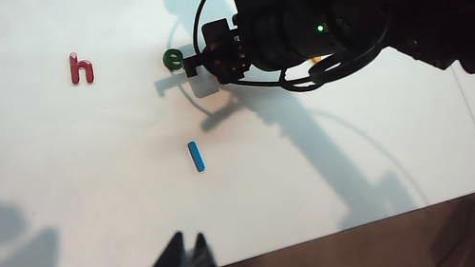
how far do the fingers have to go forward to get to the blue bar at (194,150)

286 millimeters.

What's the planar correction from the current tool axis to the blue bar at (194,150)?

Left by 31 millimeters, down by 203 millimeters.

